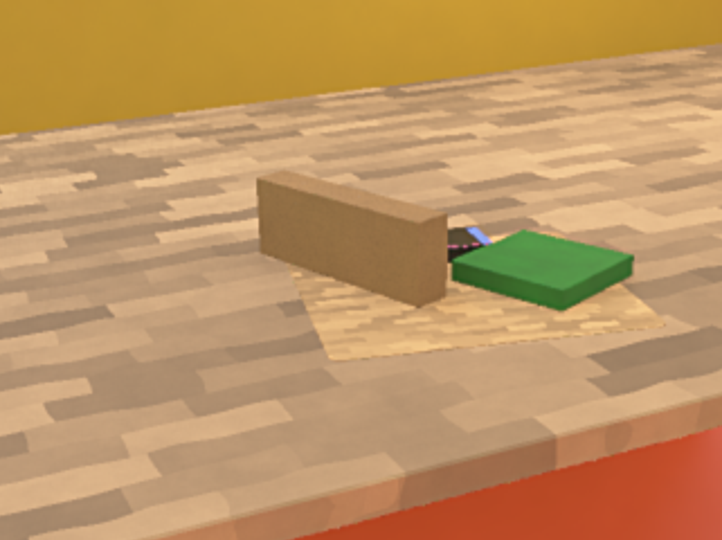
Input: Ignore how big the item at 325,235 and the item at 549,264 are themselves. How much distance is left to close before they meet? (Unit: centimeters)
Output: Around 3.3 cm
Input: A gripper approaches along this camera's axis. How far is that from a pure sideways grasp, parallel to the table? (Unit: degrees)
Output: Around 20 degrees
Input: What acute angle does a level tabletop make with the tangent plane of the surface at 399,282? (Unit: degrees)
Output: Around 90 degrees
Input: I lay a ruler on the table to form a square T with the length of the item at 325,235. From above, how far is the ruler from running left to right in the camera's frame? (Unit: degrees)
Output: Around 44 degrees
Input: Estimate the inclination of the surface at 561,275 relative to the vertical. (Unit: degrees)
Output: Around 89 degrees
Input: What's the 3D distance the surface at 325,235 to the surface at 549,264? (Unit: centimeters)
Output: Around 20.9 cm
